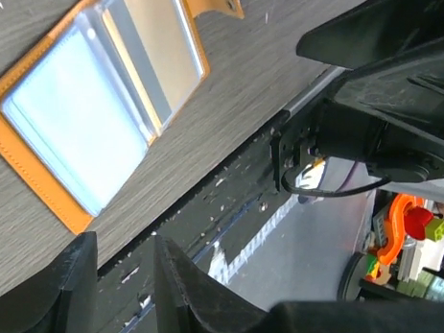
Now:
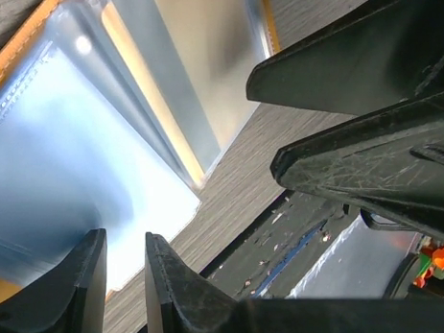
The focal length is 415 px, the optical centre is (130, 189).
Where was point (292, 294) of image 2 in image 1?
[242, 255]
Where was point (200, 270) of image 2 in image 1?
[164, 210]
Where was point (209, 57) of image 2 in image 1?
[153, 49]
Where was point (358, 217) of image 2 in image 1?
[292, 197]
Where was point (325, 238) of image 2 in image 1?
[263, 208]
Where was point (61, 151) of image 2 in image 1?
[72, 92]
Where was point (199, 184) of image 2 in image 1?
[155, 132]
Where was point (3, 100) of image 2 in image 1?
[44, 58]
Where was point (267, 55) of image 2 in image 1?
[192, 53]
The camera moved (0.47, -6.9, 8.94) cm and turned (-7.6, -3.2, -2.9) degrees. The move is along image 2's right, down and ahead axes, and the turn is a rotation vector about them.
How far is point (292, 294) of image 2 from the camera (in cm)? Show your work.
In image 1: (242, 255)
Lens distortion: small
Corrected for the turn = (242, 255) rotated by (7.6, 3.2, 2.9) degrees = (264, 206)
Shift in y = 206 - 294 = -88 px
Pixels from centre = 206 - 189 = 17 px
Depth = (focal length * move down - pixels from centre * move ahead) / shift = (415 * (-6.9) - 17 * 8.94) / (-88) = (-2863.5 - 151.98) / (-88) = -3015.48 / (-88) = 34.3 cm
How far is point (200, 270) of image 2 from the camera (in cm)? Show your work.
In image 1: (164, 210)
Lens distortion: small
Corrected for the turn = (164, 210) rotated by (7.6, 3.2, 2.9) degrees = (188, 157)
Shift in y = 157 - 270 = -113 px
Pixels from centre = 157 - 189 = -32 px
Depth = (focal length * move down - pixels from centre * move ahead) / shift = (415 * (-6.9) - (-32) * 8.94) / (-113) = (-2863.5 - (-286.08)) / (-113) = -2577.42 / (-113) = 22.8 cm
